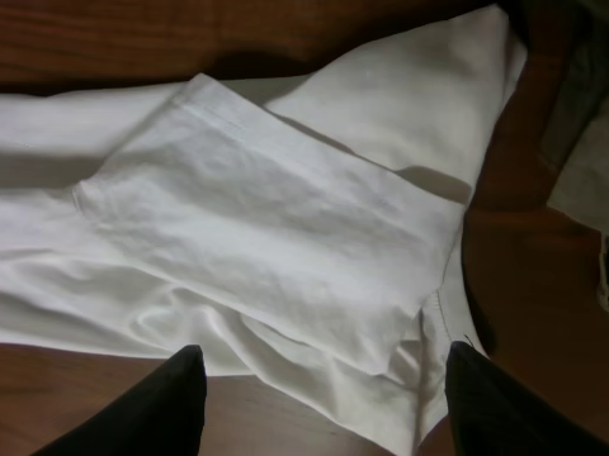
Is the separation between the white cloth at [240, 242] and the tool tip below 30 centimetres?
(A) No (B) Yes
B
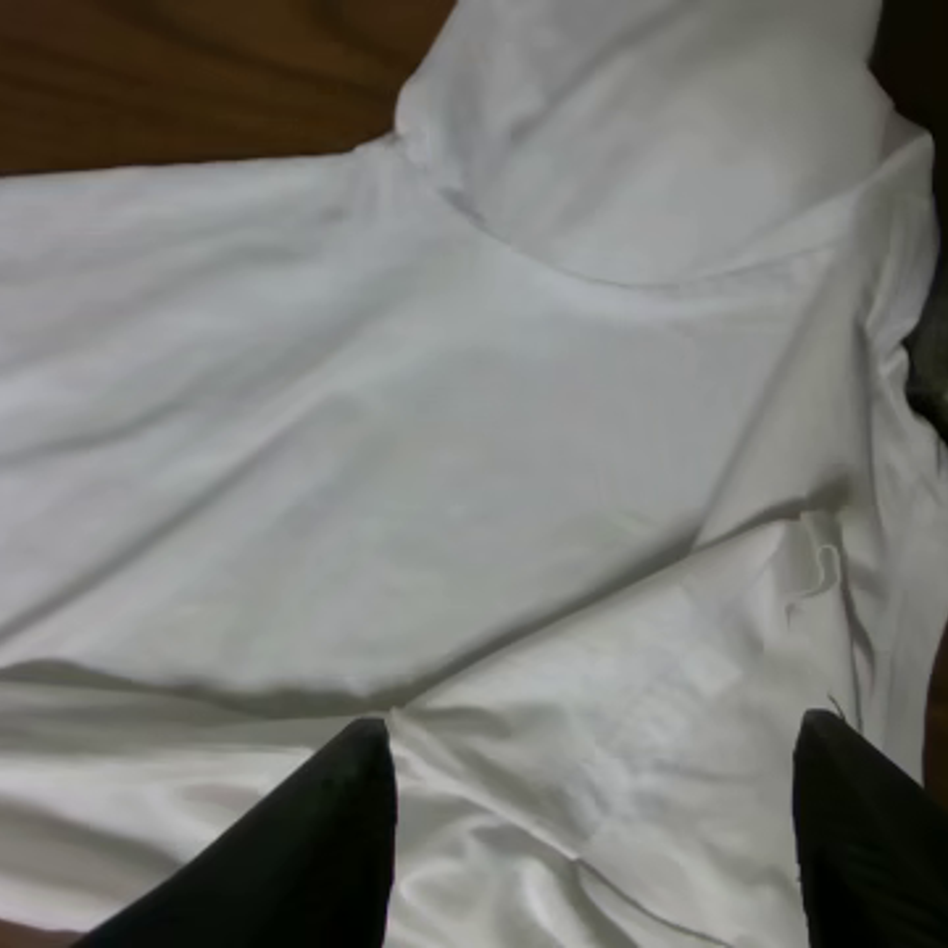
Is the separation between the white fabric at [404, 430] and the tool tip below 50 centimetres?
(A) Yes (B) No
A
